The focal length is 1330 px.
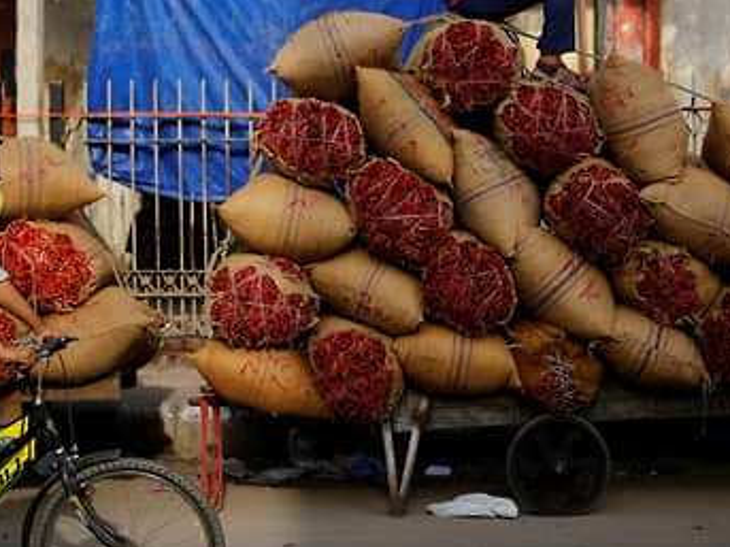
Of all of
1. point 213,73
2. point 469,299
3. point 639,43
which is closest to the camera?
point 469,299

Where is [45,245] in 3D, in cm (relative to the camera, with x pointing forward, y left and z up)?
(625, 149, 13)

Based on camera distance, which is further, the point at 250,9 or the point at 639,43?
the point at 639,43

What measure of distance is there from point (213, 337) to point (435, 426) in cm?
110

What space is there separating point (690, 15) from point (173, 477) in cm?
960

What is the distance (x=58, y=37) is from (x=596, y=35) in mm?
5141

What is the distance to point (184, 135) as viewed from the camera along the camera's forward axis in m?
9.07

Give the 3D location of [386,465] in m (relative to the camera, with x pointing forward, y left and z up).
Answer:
(6.51, -0.10, -0.92)

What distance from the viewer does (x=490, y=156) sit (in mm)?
6133

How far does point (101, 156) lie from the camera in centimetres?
927

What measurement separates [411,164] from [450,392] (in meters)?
1.05

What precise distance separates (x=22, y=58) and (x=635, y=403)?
5.98m

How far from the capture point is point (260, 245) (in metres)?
6.06

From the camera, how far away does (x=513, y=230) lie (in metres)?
6.03

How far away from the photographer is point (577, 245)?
6.07 m

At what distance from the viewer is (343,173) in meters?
6.05

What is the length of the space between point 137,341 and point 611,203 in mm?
2322

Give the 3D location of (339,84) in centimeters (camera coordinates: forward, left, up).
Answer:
(623, 12, 89)

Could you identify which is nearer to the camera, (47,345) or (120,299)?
(47,345)

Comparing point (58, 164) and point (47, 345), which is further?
point (58, 164)

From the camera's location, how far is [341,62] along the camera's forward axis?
6.18 meters

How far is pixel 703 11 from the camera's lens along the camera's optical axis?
12.5m

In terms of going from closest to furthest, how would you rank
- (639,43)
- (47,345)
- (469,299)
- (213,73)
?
(47,345)
(469,299)
(213,73)
(639,43)
